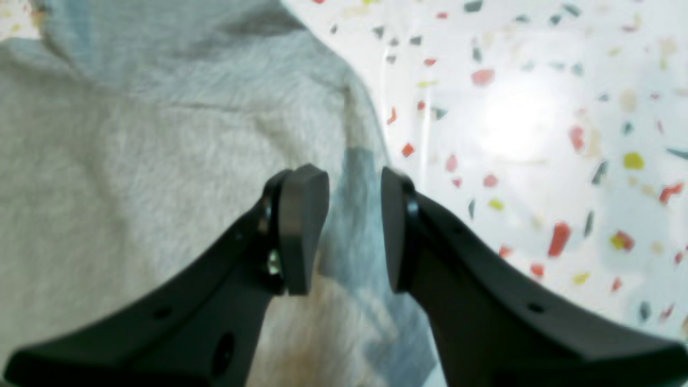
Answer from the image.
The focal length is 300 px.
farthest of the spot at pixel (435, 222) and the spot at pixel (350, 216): spot at pixel (350, 216)
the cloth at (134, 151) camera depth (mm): 174
